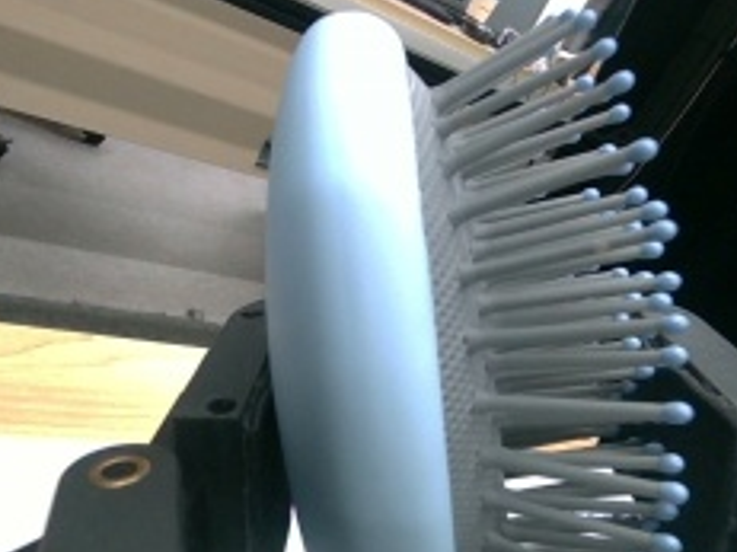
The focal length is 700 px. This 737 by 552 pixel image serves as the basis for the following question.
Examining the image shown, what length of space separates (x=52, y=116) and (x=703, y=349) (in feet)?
4.323

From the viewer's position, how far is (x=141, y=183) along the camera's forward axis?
1.889 m

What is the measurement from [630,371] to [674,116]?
131.0 cm

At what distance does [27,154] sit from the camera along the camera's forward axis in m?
1.737

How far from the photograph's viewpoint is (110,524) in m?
0.062

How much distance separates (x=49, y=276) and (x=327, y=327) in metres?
1.456

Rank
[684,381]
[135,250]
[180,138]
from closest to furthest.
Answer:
[684,381], [180,138], [135,250]

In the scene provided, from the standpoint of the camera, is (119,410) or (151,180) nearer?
(119,410)

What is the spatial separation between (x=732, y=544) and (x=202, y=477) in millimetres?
61

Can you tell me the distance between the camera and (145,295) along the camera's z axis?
4.853 ft

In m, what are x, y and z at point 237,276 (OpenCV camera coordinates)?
(-0.319, 0.002, 1.706)

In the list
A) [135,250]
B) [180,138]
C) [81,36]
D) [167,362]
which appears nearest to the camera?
[167,362]

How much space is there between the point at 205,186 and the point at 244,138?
70.8cm

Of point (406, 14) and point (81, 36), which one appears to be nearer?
point (81, 36)

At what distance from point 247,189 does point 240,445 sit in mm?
2142

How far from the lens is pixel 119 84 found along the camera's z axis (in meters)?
1.235

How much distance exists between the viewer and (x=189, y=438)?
0.077 meters

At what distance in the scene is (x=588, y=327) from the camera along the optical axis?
0.085m

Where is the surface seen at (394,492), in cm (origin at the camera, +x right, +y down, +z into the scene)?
(0.3, 2.1, 6.7)

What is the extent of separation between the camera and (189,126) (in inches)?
52.26

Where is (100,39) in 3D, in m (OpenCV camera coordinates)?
(-0.446, -0.392, 1.180)

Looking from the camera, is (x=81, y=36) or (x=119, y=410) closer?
(x=119, y=410)

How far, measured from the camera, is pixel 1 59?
114.6 cm
